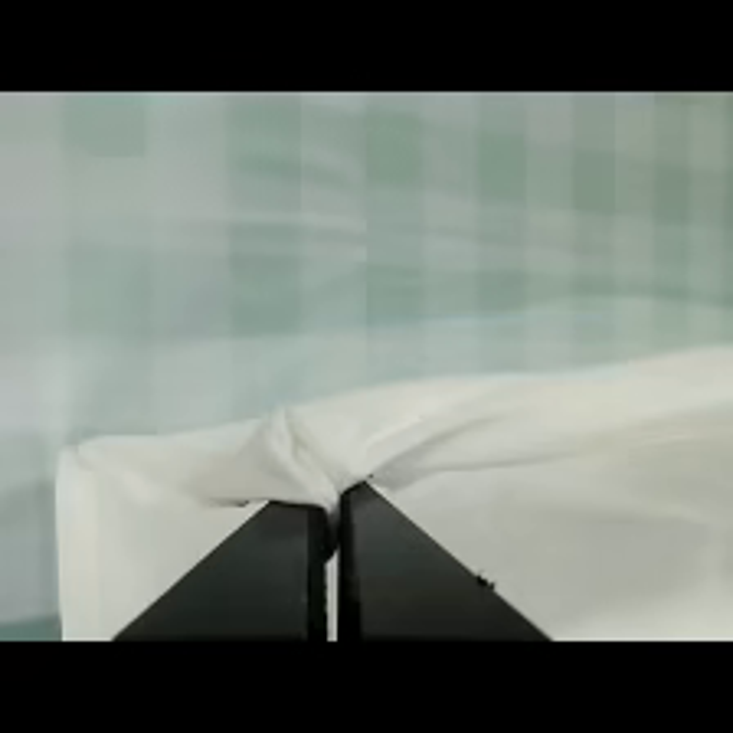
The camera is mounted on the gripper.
Input: Looking at this photo, would you say the point at x=260, y=178 is nearer to the camera than the point at x=613, y=237?
(A) No (B) Yes
Output: B
Input: From where this photo was taken, how far away is the point at x=260, y=361?
(A) 65 cm (B) 39 cm
Output: B
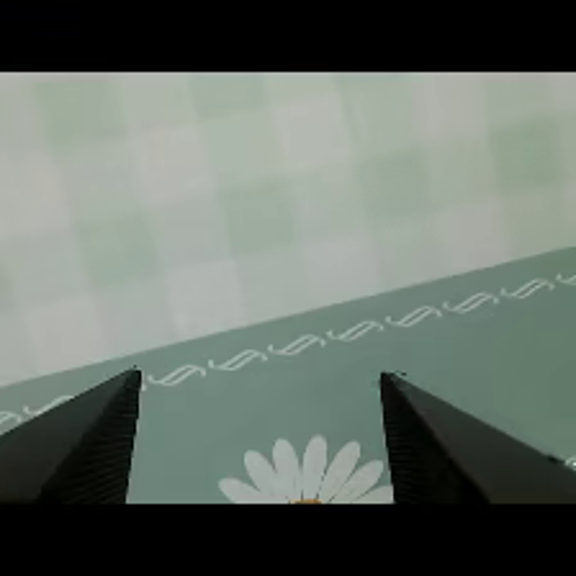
Input: From where this photo was taken, how far away is the point at x=268, y=142?
(A) 33 cm (B) 15 cm
Output: A
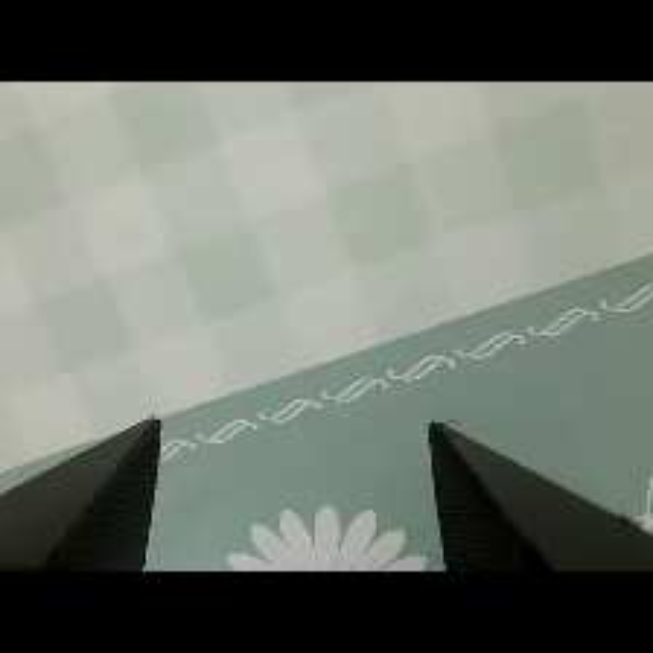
Input: From where this photo was taken, how far away is the point at x=357, y=429?
(A) 58 cm (B) 36 cm (C) 22 cm
Output: B
